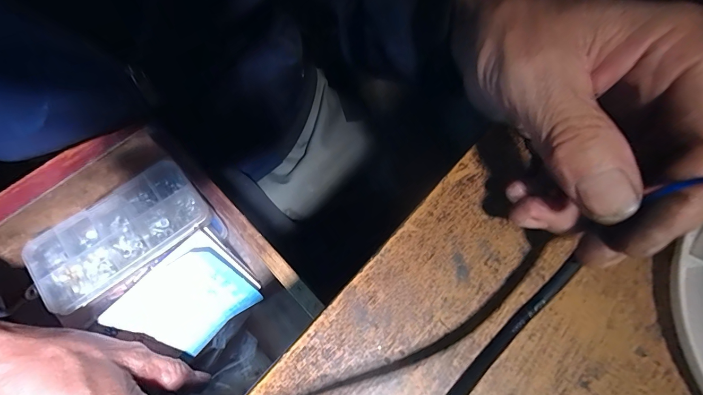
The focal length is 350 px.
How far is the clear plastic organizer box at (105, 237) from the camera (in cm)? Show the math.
Edge pixels: (36, 286), (194, 189)
Real size ≈ 14.9 cm
Apparent size = sqrt((194 - 36)^2 + (286 - 189)^2) = 185 px
Distance = focal length * real size / apparent size = 350 * 14.9 / 185 = 28.2 cm
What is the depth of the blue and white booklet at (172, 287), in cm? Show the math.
Edge pixels: (98, 324), (209, 230)
Real size ≈ 11.3 cm
Apparent size = sqrt((209 - 98)^2 + (324 - 230)^2) = 145 px
Distance = focal length * real size / apparent size = 350 * 11.3 / 145 = 27.3 cm
